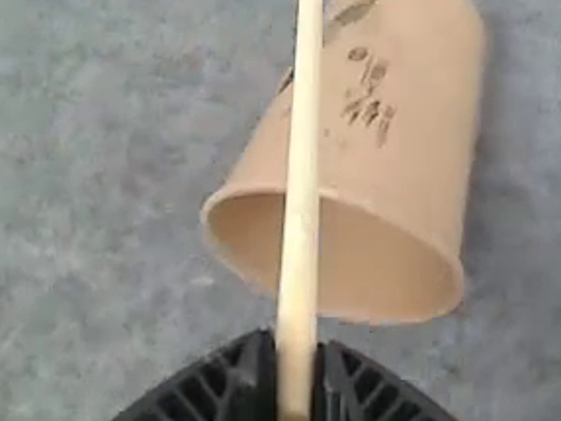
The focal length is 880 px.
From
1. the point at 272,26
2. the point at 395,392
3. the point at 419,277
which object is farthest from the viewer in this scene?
the point at 272,26

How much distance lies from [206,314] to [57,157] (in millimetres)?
71

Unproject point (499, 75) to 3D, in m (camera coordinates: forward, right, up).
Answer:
(0.310, 0.078, 0.048)

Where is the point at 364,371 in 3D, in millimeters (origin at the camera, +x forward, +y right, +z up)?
(122, 12, -22)

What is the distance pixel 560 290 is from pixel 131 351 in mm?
138

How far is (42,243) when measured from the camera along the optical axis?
11.11 inches

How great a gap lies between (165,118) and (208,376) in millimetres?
186

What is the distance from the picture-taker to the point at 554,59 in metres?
0.313

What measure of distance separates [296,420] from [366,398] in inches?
0.56

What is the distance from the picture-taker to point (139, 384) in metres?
0.268

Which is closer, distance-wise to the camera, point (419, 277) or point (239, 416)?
point (239, 416)

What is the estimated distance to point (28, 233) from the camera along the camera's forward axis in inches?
11.14

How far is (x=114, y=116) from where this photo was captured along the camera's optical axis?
298mm

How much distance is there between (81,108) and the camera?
11.74 inches

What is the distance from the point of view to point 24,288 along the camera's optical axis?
0.909 ft

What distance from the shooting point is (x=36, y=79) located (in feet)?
0.989

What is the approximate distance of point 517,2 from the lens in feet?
1.051

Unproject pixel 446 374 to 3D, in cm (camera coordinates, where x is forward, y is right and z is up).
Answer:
(27.2, 5.2, -5.2)

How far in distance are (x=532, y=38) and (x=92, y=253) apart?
172mm

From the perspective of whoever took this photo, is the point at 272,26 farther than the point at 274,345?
Yes

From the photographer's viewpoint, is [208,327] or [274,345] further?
[208,327]

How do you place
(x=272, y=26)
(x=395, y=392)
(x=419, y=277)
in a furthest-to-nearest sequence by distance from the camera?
(x=272, y=26), (x=419, y=277), (x=395, y=392)

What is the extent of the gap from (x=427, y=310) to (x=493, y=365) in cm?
3.1
